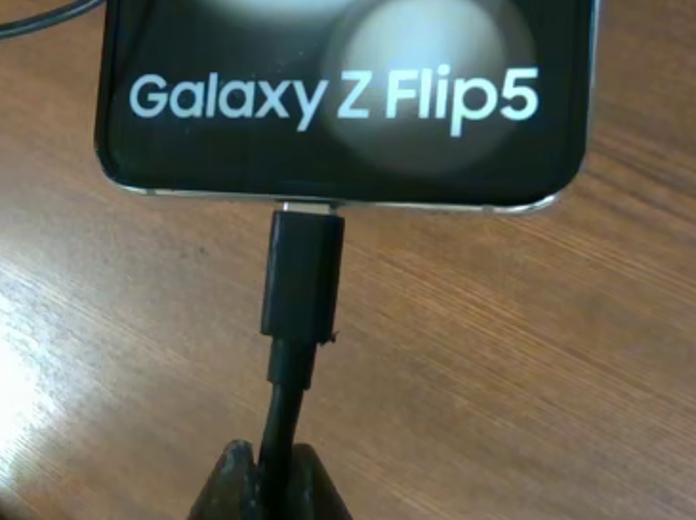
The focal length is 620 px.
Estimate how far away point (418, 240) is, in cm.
32.4
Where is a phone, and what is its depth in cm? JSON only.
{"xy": [349, 50], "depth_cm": 8.7}
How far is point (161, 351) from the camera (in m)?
0.361
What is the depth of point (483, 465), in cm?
30.2
